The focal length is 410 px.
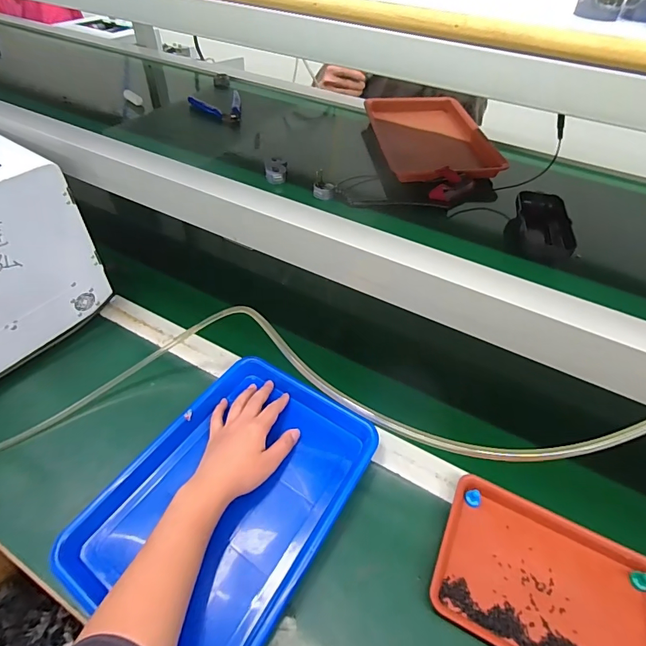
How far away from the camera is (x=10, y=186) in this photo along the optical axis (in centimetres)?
52.8

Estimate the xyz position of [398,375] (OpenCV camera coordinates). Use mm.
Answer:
(150, 98, 823)

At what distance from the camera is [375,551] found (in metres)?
0.523

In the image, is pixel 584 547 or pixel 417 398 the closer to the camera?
pixel 584 547

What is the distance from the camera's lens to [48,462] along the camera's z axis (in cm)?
62.5

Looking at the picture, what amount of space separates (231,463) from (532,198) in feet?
1.586

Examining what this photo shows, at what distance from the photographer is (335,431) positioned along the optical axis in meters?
0.601

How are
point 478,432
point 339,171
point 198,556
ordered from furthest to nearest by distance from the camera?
1. point 339,171
2. point 478,432
3. point 198,556

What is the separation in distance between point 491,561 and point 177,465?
407 millimetres

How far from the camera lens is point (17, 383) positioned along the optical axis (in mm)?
675

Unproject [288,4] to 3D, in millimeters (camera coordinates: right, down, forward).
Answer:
(-25, -237, 284)

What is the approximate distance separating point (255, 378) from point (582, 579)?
1.584 ft

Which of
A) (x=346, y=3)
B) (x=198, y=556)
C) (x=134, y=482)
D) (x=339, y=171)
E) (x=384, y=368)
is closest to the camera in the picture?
(x=346, y=3)

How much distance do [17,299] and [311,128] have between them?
0.762 metres

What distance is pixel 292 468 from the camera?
578mm

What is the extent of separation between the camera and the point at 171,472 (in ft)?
1.890

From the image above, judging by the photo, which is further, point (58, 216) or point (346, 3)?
point (58, 216)

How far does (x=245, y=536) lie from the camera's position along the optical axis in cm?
53.0

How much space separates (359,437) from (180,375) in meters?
0.305

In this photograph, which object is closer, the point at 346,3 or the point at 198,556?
the point at 346,3

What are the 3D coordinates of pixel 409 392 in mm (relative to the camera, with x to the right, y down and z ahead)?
(139, 106, 664)

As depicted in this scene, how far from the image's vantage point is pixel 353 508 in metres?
0.551

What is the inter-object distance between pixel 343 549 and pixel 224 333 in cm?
34.9
